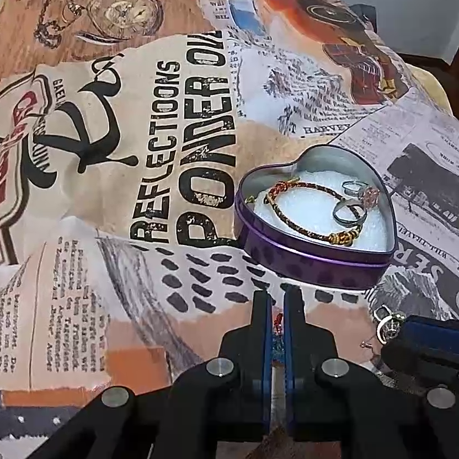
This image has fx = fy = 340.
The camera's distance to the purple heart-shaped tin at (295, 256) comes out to 18.7 cm.
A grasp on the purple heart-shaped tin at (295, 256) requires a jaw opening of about 9.6 cm.
